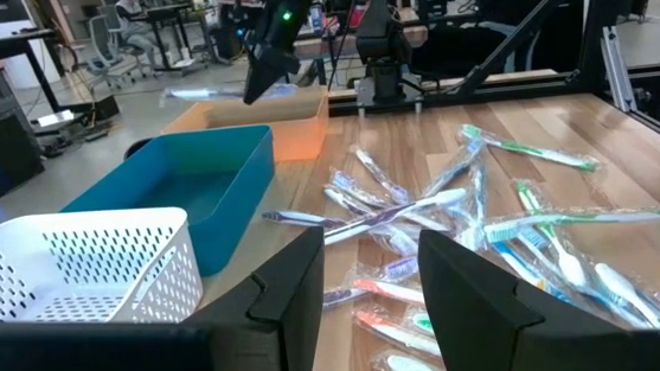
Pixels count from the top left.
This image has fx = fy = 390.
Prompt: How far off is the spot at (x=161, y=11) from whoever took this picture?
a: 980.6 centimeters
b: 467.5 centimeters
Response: b

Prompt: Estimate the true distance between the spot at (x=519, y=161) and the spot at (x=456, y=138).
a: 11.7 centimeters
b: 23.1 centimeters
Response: a

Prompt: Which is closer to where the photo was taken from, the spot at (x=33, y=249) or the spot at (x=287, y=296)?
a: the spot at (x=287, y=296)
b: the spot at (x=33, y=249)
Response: a

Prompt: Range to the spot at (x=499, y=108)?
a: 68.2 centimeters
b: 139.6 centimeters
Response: a

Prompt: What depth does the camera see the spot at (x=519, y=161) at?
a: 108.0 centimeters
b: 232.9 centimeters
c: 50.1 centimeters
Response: c

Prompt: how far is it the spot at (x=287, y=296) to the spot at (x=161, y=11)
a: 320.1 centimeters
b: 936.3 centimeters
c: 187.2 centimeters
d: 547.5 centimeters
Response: d

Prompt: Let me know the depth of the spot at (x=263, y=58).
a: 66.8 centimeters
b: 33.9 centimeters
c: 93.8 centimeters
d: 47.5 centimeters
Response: d

